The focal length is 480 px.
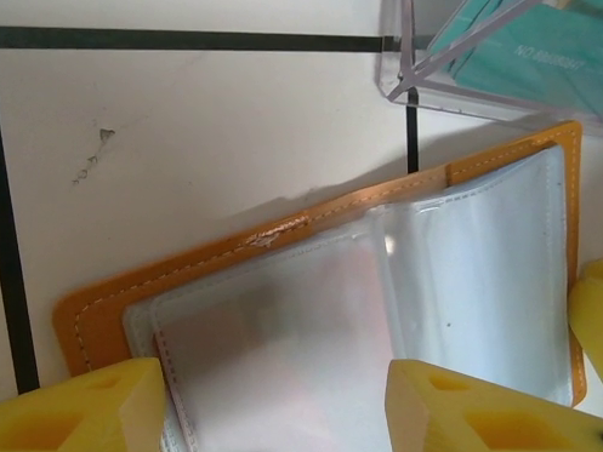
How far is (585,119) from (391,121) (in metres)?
0.08

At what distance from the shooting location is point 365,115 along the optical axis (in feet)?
0.40

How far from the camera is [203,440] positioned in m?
0.10

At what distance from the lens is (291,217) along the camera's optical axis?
112 millimetres

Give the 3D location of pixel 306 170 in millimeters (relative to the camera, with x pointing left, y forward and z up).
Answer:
(-1, 115, 13)

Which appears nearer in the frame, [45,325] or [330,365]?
[45,325]

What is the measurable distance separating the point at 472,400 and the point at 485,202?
0.07 m

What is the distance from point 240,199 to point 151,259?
0.078 feet

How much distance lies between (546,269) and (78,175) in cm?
13.4

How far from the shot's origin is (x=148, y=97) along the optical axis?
0.09m

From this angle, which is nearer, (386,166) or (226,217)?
(226,217)

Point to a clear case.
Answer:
(416,22)

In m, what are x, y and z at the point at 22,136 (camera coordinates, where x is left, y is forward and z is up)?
(0.051, 0.084, 0.016)

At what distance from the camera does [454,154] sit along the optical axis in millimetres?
140

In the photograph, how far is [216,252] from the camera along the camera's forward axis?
10.5 cm

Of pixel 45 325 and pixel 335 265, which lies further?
pixel 335 265

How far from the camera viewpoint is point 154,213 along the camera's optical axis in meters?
0.10

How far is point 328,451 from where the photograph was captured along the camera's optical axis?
12.1cm
